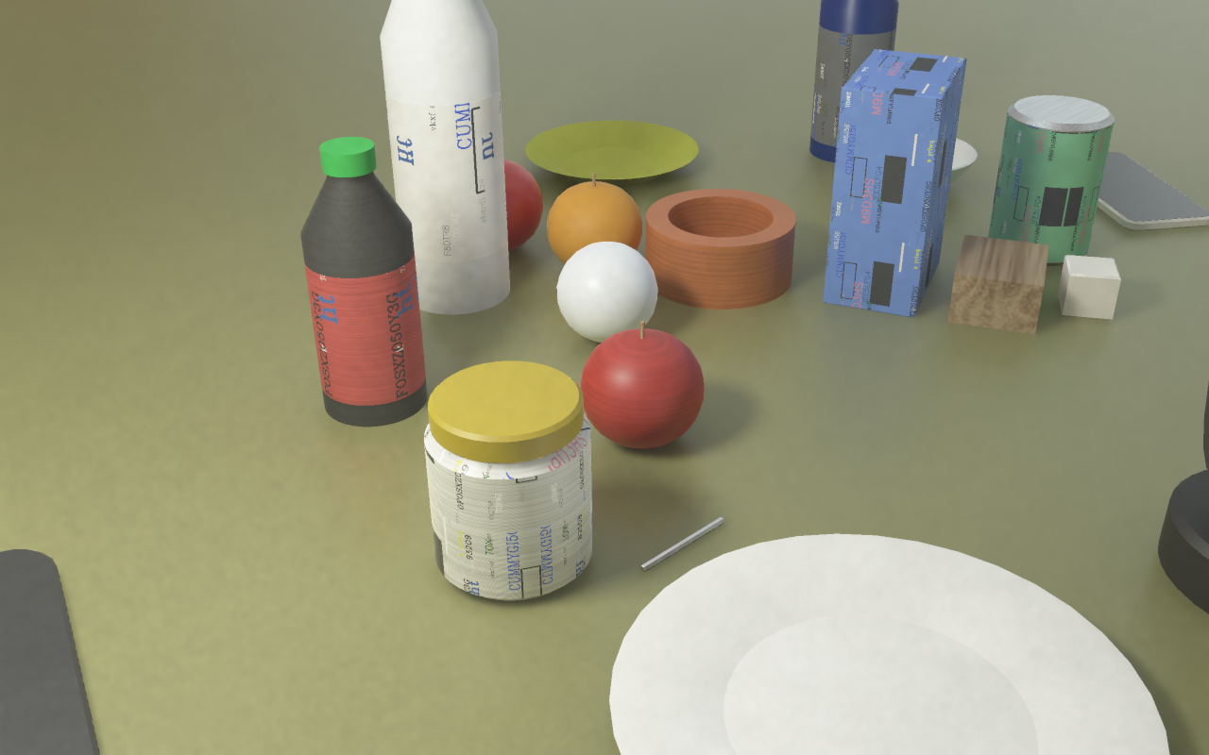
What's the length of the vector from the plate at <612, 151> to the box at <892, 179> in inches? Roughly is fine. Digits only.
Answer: 15
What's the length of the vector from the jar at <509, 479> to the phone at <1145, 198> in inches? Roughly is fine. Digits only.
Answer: 27
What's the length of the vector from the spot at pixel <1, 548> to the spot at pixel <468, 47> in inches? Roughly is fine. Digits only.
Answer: 16
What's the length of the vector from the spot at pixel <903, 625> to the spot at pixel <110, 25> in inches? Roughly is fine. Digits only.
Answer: 54
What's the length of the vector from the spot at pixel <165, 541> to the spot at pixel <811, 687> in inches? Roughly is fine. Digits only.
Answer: 13
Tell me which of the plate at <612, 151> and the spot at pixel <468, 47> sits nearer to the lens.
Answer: spot at pixel <468, 47>
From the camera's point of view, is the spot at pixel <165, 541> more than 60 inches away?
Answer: No
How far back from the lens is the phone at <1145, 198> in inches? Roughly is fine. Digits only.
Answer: 41
